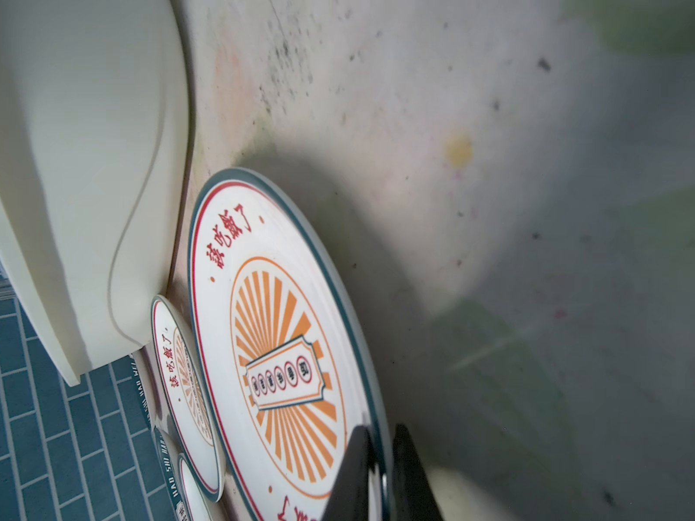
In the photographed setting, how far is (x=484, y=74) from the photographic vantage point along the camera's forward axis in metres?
0.06

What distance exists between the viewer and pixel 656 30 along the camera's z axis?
0.139 feet

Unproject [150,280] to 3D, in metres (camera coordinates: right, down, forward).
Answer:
(-0.175, 0.018, 0.284)

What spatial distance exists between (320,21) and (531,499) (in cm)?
14.2

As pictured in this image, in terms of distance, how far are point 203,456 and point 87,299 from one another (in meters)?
0.17

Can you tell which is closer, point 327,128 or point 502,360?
point 502,360

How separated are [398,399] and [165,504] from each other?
2.804ft

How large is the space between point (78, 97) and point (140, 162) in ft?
0.13

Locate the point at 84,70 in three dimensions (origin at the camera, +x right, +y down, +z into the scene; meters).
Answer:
(-0.114, -0.078, 0.146)

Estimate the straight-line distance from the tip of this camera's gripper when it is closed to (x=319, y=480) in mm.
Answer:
64

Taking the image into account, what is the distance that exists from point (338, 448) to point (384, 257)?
0.254ft

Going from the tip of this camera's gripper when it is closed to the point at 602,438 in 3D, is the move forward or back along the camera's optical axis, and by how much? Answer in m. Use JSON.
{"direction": "back", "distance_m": 0.038}

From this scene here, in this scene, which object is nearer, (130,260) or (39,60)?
(39,60)

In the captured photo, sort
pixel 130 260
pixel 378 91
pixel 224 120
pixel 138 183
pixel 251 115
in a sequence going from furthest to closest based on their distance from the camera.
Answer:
1. pixel 130 260
2. pixel 138 183
3. pixel 224 120
4. pixel 251 115
5. pixel 378 91

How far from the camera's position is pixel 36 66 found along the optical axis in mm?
134

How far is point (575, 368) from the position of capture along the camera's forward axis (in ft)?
0.18

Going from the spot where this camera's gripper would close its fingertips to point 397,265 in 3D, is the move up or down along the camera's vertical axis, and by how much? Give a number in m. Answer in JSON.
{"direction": "up", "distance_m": 0.052}

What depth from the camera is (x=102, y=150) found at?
16.5 cm

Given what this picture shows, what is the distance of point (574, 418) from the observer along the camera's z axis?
57 mm

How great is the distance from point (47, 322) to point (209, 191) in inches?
7.35

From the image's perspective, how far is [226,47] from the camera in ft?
0.49

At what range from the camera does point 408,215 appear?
0.271 ft

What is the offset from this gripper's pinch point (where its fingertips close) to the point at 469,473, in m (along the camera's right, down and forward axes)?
(0.027, 0.004, -0.012)

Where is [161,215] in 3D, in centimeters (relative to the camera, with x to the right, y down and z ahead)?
(-13.2, -3.0, 22.7)

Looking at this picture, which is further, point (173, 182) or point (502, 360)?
point (173, 182)

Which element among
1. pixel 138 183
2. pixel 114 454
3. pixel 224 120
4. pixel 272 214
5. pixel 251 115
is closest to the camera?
pixel 272 214

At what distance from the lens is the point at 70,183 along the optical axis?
166 mm
